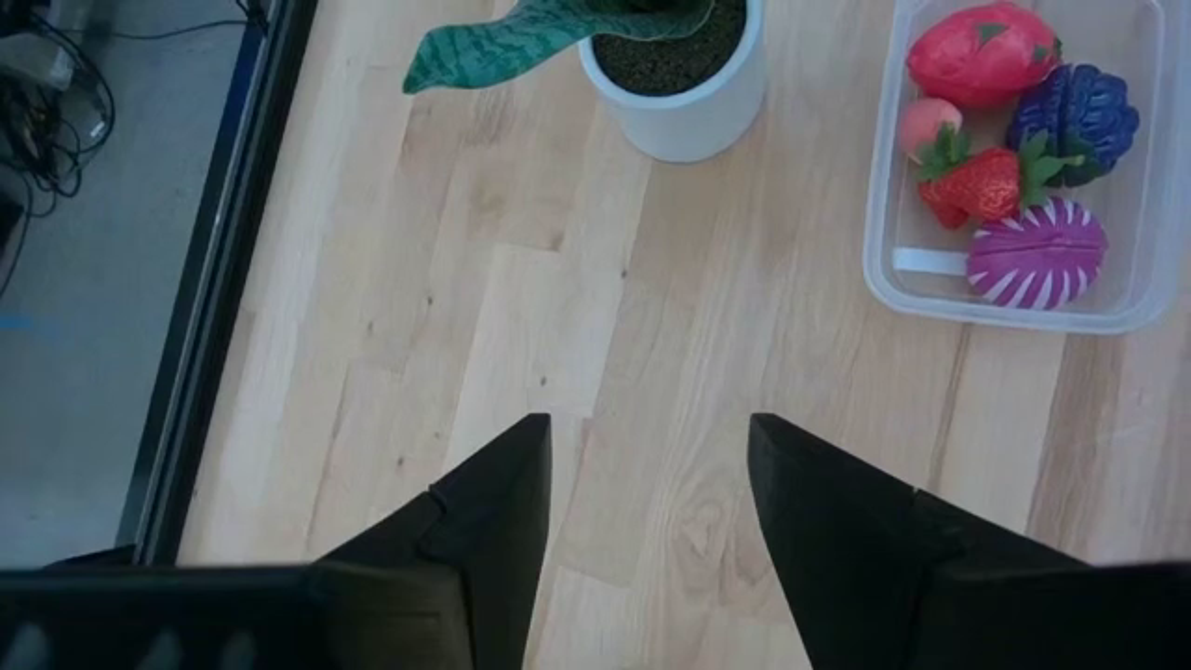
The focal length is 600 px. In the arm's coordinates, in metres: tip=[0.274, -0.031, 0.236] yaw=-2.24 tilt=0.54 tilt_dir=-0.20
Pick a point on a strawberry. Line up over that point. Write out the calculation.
Strawberry: pixel (981, 183)
Going straight down, the gripper lands at: (732, 427)
Offset right in the image ≈ 0.120 m
Offset up in the image ≈ 0.113 m
Image right, in the arm's axes = (cos(yaw), sin(yaw)) = (cos(-2.24), sin(-2.24)) = (-0.620, -0.784)
Image up, in the arm's axes = (-sin(yaw), cos(yaw)) = (0.784, -0.620)
Move = offset right × image right + offset up × image up = 0.120 × (-0.620, -0.784) + 0.113 × (0.784, -0.620) = (0.014, -0.164) m
Goal = tip + move = (0.274, -0.031) + (0.014, -0.164) = (0.288, -0.195) m
Distance to move = √(0.014² + (-0.164)²) = 0.165 m
Lined up to begin with (within 0.02 m)? 0.165 ≥ 0.02, so no
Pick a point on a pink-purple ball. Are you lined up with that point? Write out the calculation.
Pink-purple ball: pixel (1035, 252)
Going straight down, the gripper lands at: (732, 427)
Offset right in the image ≈ 0.142 m
Offset up in the image ≈ 0.080 m
Image right, in the arm's axes = (cos(yaw), sin(yaw)) = (cos(-2.24), sin(-2.24)) = (-0.620, -0.784)
Image up, in the arm's axes = (-sin(yaw), cos(yaw)) = (0.784, -0.620)
Move = offset right × image right + offset up × image up = 0.142 × (-0.620, -0.784) + 0.080 × (0.784, -0.620) = (-0.025, -0.161) m
Goal = tip + move = (0.274, -0.031) + (-0.025, -0.161) = (0.249, -0.192) m
Distance to move = √((-0.025)² + (-0.161)²) = 0.163 m
Lined up (within 0.02 m)? 0.163 ≥ 0.02, so no
